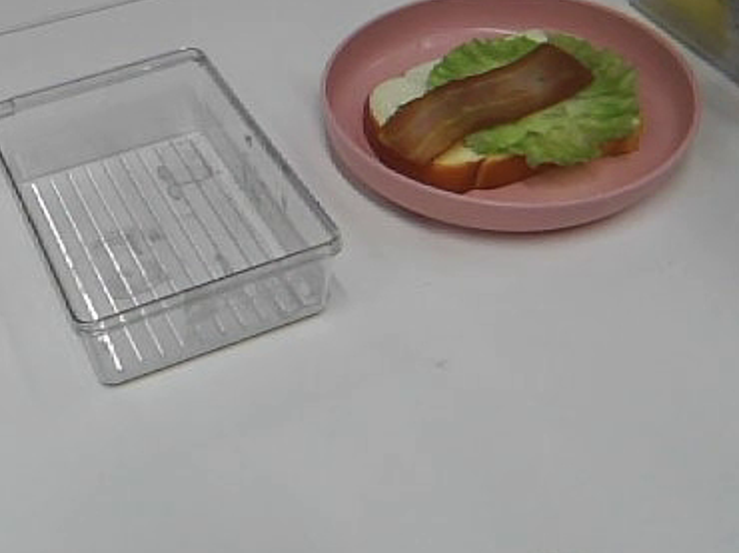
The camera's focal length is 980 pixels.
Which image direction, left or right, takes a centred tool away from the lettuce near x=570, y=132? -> left
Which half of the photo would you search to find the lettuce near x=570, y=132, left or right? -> right
